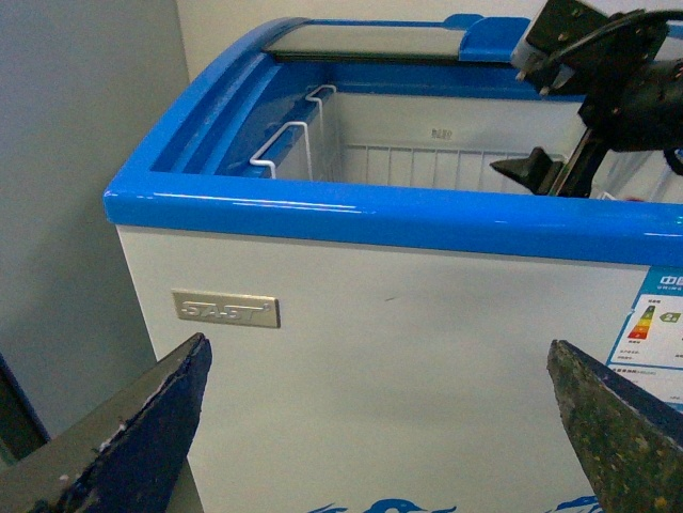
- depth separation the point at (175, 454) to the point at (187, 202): 6.3 inches
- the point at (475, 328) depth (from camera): 10.4 inches
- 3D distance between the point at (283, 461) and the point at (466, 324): 8.0 inches
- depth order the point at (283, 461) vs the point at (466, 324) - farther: the point at (283, 461)
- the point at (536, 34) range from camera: 9.4 inches
